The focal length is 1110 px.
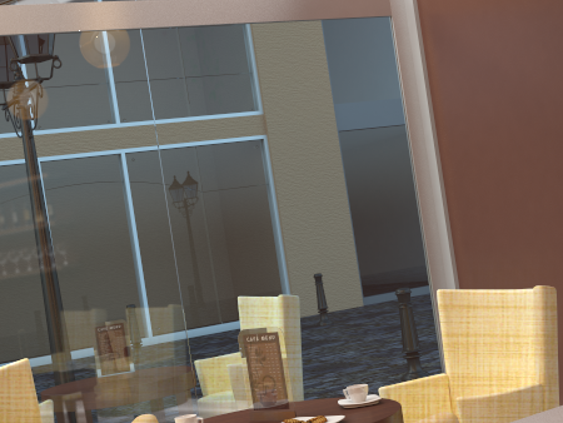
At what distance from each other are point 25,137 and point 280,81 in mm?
1455

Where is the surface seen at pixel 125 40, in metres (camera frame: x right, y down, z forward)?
(-0.79, -0.87, 5.67)

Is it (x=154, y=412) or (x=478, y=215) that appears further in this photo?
(x=478, y=215)

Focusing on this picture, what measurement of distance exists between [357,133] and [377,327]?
1.09m

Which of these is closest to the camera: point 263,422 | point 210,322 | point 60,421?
point 263,422

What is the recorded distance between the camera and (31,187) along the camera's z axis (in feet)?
17.6

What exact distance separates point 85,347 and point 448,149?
2.34m

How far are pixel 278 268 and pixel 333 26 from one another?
4.60 feet

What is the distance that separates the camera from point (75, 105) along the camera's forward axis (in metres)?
5.51

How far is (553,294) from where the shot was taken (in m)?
4.01

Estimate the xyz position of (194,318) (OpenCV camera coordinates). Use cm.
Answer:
(-45, 55, 570)

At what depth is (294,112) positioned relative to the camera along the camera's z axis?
240 inches

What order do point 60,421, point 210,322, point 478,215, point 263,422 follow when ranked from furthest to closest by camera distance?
point 478,215
point 210,322
point 60,421
point 263,422

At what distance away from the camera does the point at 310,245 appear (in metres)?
6.05

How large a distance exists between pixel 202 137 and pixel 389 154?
116 cm

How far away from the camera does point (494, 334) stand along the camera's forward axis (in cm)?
446

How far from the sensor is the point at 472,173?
20.2 ft

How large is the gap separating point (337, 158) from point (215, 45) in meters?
0.92

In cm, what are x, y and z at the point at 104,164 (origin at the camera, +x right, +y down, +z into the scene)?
(-89, -23, 555)

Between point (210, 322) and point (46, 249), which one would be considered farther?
point (210, 322)

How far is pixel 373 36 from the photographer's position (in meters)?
6.37

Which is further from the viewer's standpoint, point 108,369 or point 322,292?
point 322,292

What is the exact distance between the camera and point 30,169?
17.6 ft
